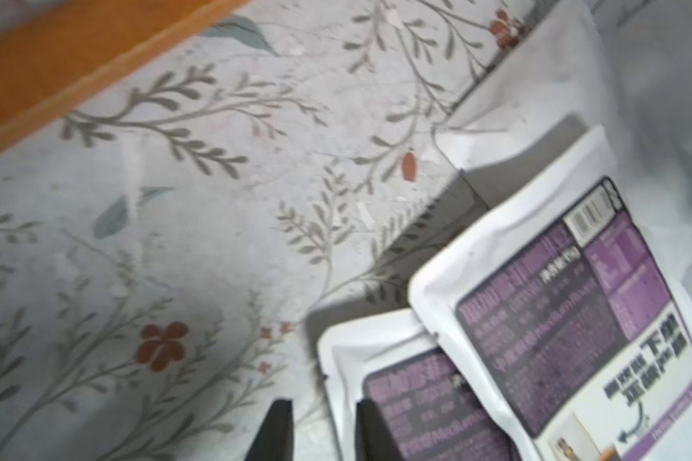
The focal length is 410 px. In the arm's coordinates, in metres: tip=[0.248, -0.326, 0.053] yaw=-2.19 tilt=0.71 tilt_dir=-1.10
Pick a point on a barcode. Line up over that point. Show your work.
Barcode: pixel (589, 218)
Spot straight below the gripper: (277, 373)
Error right in the image ≈ 0.111 m
Error up in the image ≈ 0.048 m
Image right, in the arm's axes = (cos(yaw), sin(yaw)) = (cos(-2.19), sin(-2.19)) = (-0.580, -0.814)
Image up, in the arm's axes = (-sin(yaw), cos(yaw)) = (0.814, -0.580)
Move = error right · image right + error up · image up = 0.111 · (-0.580, -0.814) + 0.048 · (0.814, -0.580) = (-0.025, -0.118) m
Target = tip + move = (0.248, -0.326) + (-0.025, -0.118) = (0.223, -0.444) m
Length of the move = √((-0.025)² + (-0.118)²) = 0.121 m
Already lined up (within 0.02 m)? 0.121 ≥ 0.02, so no
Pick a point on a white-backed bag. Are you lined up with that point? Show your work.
White-backed bag: pixel (548, 301)
Spot straight below the gripper: (277, 373)
Error right in the image ≈ 0.092 m
Error up in the image ≈ 0.020 m
Image right, in the arm's axes = (cos(yaw), sin(yaw)) = (cos(-2.19), sin(-2.19)) = (-0.580, -0.814)
Image up, in the arm's axes = (-sin(yaw), cos(yaw)) = (0.814, -0.580)
Move = error right · image right + error up · image up = 0.092 · (-0.580, -0.814) + 0.020 · (0.814, -0.580) = (-0.037, -0.086) m
Target = tip + move = (0.248, -0.326) + (-0.037, -0.086) = (0.211, -0.412) m
Length of the move = √((-0.037)² + (-0.086)²) = 0.094 m
Lined up (within 0.02 m)? 0.094 ≥ 0.02, so no
